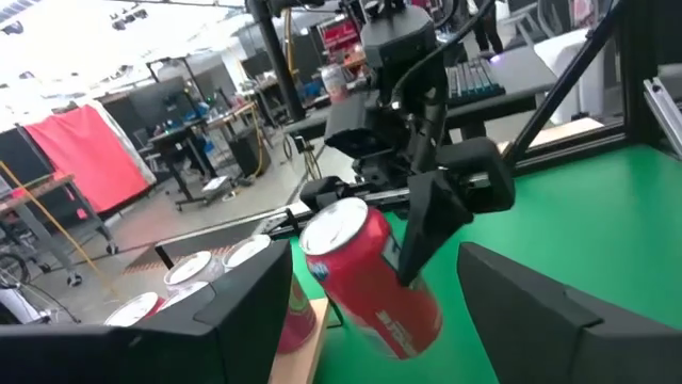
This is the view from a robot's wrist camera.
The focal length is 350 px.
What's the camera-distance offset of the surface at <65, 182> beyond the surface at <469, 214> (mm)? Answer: 3367 millimetres
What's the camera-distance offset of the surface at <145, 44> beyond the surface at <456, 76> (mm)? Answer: 3445 millimetres
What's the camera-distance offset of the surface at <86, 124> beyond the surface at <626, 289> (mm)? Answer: 4103 millimetres
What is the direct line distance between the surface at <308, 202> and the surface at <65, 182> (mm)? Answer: 4403 millimetres
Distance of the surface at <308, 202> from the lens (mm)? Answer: 336 millimetres
